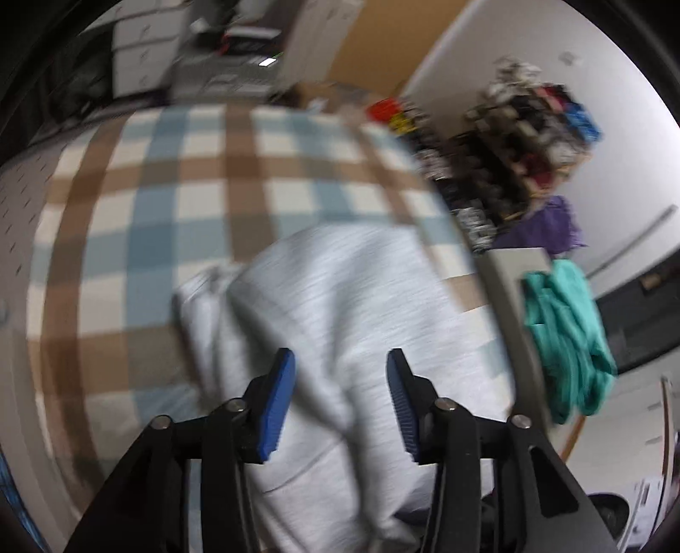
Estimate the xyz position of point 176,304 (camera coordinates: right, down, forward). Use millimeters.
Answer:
(-185, 16, 256)

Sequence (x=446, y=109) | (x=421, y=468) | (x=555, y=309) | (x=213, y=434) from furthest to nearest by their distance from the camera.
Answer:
(x=446, y=109), (x=555, y=309), (x=421, y=468), (x=213, y=434)

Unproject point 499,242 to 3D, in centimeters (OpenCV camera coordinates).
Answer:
(82.3, -24.8, 116.7)

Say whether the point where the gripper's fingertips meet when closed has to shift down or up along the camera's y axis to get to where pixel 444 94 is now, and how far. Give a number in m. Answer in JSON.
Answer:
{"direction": "up", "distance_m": 1.445}

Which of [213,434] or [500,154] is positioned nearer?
[213,434]

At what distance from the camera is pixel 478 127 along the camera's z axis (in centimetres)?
112.7

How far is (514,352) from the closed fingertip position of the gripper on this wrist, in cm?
43.3

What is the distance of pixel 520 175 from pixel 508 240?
0.36m

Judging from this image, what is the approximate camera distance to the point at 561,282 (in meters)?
0.37

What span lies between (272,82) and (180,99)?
1.649 feet

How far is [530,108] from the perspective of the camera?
2.619ft

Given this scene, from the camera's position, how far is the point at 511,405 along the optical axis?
1.241ft

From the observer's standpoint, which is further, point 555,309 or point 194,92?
point 194,92

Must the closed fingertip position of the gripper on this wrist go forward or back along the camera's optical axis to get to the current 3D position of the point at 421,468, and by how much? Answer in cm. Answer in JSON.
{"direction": "forward", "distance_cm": 3.4}

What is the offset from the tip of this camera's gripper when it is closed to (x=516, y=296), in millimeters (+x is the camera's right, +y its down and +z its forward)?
(337, -24, 290)

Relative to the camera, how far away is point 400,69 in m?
1.51

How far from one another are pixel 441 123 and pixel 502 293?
1652 millimetres

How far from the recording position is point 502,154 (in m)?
1.07

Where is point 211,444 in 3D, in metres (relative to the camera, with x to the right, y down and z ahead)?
(-0.038, 0.045, 0.060)

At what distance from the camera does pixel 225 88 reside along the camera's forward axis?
80.3 centimetres

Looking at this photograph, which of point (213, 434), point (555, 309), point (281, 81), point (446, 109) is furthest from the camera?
point (446, 109)

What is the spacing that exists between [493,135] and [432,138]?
0.46 meters

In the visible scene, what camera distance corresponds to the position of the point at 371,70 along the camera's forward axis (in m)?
1.48

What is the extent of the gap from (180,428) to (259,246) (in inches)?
10.98

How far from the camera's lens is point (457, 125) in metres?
1.39

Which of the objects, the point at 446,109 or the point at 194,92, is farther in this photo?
the point at 446,109

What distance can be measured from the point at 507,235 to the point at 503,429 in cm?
135.9
